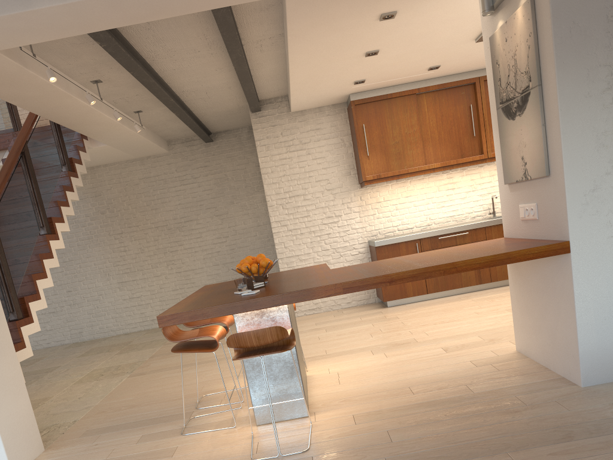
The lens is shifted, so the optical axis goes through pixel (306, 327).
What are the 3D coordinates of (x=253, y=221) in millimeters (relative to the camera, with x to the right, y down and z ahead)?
(-906, -1802, 8923)

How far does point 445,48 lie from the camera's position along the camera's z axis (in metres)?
5.48

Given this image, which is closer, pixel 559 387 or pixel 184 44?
pixel 559 387

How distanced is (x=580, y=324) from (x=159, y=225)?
7.29 metres

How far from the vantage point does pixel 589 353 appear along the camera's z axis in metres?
3.22

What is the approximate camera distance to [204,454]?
10.8 feet

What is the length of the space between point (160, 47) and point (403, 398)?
3705 mm

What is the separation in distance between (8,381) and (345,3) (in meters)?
3.64

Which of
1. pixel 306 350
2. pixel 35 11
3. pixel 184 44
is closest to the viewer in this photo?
pixel 35 11

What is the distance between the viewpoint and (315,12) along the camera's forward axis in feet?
12.8

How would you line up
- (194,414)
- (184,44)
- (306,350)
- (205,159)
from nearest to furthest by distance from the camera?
(194,414) → (184,44) → (306,350) → (205,159)

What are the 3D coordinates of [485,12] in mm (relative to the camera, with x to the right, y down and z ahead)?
(1176, -2069, 3436)

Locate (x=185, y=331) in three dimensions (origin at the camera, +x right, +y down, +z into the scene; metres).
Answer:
(-0.91, 0.03, 3.91)

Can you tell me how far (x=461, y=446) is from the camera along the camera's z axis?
278 cm

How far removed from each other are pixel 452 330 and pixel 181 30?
3664 mm

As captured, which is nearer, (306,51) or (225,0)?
(225,0)

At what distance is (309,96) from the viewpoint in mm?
6454

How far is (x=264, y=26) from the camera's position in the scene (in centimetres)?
459

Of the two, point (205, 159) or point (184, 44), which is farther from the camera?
point (205, 159)

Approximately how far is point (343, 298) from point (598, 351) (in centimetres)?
463

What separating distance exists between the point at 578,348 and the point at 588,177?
40.1 inches

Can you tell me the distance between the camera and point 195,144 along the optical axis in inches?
341

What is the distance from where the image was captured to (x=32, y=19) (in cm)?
307
